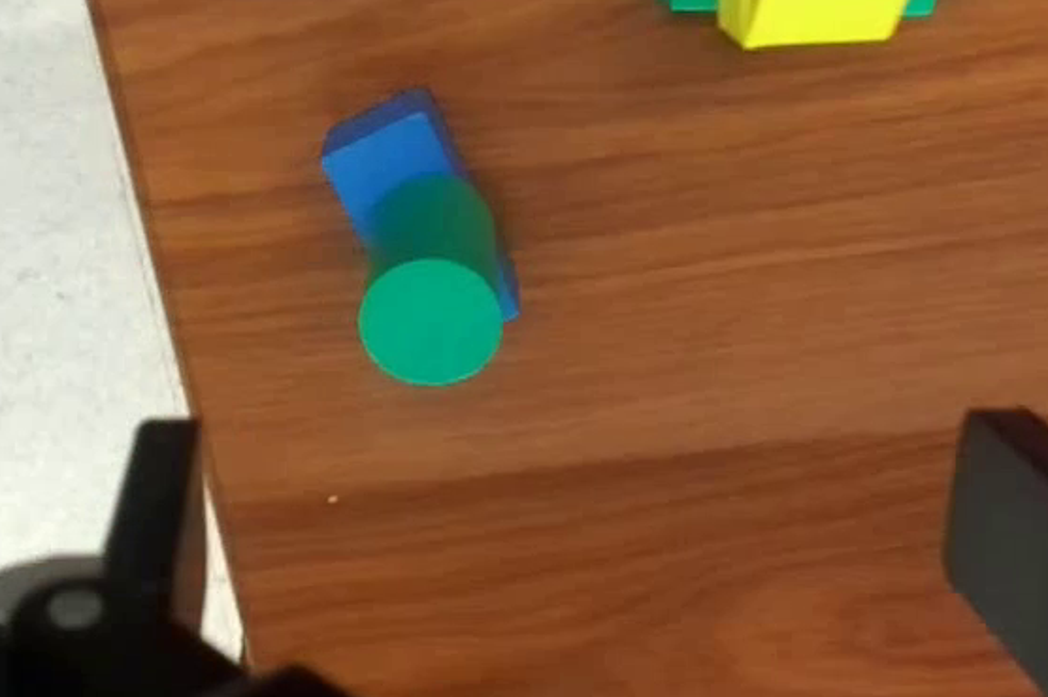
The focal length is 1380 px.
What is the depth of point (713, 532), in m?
0.399
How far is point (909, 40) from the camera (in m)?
0.346
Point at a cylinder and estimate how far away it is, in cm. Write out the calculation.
Location: (430, 281)
Opposite edges: (370, 280), (494, 280)
Apparent size = 494 - 370 = 124 px
Real size ~ 2.5 cm
Depth = focal length * real size / apparent size = 1380 * 2.5 / 124 = 27.8 cm
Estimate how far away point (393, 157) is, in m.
0.336
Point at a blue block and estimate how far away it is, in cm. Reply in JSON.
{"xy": [391, 149], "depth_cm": 33.6}
